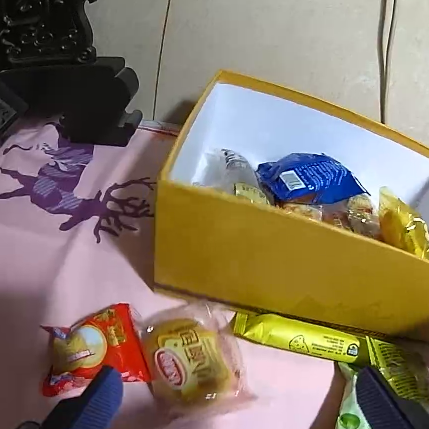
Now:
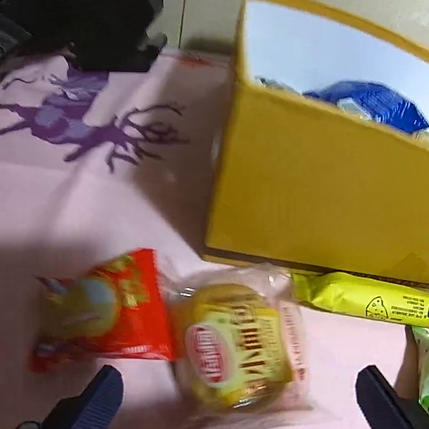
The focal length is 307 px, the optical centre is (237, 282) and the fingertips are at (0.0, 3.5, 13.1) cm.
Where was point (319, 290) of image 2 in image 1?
[251, 326]
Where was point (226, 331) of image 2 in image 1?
[180, 351]
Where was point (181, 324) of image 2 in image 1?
[148, 351]
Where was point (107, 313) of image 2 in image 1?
[98, 350]
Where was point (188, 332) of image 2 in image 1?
[155, 356]
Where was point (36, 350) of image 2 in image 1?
[49, 380]
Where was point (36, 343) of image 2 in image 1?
[48, 375]
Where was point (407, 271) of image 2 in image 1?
[331, 316]
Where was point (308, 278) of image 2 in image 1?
[247, 317]
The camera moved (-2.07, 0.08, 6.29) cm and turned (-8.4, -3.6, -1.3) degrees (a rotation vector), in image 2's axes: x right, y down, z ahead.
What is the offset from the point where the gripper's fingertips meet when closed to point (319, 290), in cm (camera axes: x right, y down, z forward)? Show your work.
Match in image 1: (251, 326)
Lens distortion: small
With the camera's turn undone = (251, 326) rotated by (8.4, 3.6, 1.3) degrees = (270, 281)
Disparity in x = 270 − 319 = -49 px
Pixels from centre = 270 − 237 = 33 px
Depth = (focal length × move right − pixels from centre × move ahead) ÷ disparity = (307 × (-2.07) − 33 × 6.29) ÷ (-49) = (-635.49 − 207.57) ÷ (-49) = -843.06 ÷ (-49) = 17.2 cm
Right of the camera = (x − centre x) × depth ÷ focal length = (319 − 237) × 17.2 ÷ 307 = 4.6 cm
Down from the camera = (y − centre y) × depth ÷ focal length = (290 − 282) × 17.2 ÷ 307 = 0.4 cm
Offset = (right, down, depth) − fingertips = (4.6, 0.4, 17.2) − (0.0, 3.5, 13.1) = (4.6, -3.1, 4.1) cm
Would the fingertips close on that exact spot? no
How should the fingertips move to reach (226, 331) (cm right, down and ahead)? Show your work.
Match in image 1: (180, 351)
Lens distortion: too large to triangulate
Depth by eye ≈ 13.9 cm
Right of the camera = (x − centre x) × depth ÷ focal length = (226 − 237) × 13.9 ÷ 307 = -0.5 cm
Down from the camera = (y − centre y) × depth ÷ focal length = (331 − 282) × 13.9 ÷ 307 = 2.2 cm
Offset = (right, down, depth) − fingertips = (-0.5, 2.2, 13.9) − (0.0, 3.5, 13.1) = (-0.5, -1.3, 0.8) cm
Would the fingertips close on that exact spot? maybe
